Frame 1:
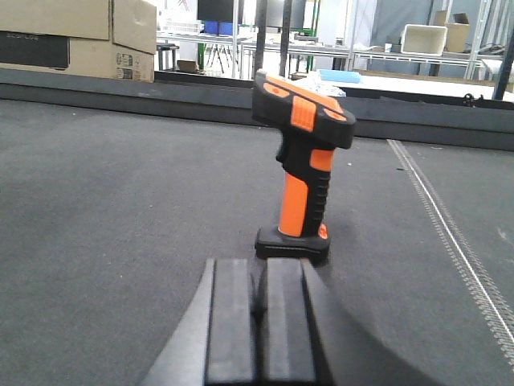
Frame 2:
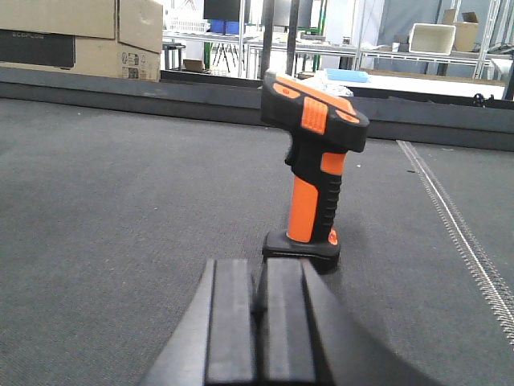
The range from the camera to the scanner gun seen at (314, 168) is 0.360 m.
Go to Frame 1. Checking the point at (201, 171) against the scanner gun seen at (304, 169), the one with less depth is the scanner gun seen at (304, 169).
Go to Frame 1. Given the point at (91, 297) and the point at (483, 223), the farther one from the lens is the point at (483, 223).
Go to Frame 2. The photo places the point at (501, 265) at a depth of 0.422 m.
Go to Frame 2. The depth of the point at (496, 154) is 0.796 m.
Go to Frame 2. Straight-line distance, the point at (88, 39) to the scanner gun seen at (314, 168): 0.815 m.
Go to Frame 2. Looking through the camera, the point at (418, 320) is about 0.336 m away.
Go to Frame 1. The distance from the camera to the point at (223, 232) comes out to 0.456 m.
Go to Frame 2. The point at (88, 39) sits 0.953 m from the camera.
